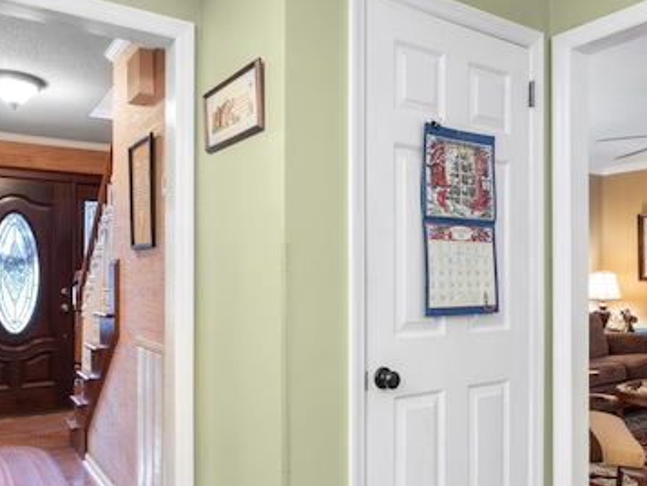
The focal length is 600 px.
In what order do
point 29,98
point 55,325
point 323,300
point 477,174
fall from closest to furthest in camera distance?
point 323,300 → point 477,174 → point 29,98 → point 55,325

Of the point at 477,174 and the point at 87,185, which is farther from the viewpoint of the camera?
the point at 87,185

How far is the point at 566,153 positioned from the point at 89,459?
328 centimetres

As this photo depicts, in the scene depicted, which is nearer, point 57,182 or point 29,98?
point 29,98

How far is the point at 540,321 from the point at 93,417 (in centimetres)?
285

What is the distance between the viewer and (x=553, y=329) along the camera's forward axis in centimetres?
228

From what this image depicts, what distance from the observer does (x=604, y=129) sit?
5283mm

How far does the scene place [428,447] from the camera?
1920 mm

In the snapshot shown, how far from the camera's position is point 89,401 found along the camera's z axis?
3.70 meters

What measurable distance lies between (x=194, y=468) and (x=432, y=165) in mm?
1345

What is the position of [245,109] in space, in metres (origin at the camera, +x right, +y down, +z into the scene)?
(-0.24, -0.40, 1.85)

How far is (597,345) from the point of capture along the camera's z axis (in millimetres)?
5517

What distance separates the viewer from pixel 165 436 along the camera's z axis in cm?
219

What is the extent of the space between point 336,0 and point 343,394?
1.15 meters

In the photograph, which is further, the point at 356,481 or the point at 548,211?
the point at 548,211

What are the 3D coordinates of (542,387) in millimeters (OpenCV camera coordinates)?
(816, 540, 2242)

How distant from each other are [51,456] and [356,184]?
3329 millimetres

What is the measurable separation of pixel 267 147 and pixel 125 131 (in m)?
1.80

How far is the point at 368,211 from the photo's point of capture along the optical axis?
1.84 metres

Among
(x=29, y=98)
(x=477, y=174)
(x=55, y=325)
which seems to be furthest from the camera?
(x=55, y=325)

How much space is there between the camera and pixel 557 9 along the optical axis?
7.80 feet

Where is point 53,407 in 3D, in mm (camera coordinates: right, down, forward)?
(-2485, 1511, 5389)

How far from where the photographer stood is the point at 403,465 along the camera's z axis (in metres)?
1.86
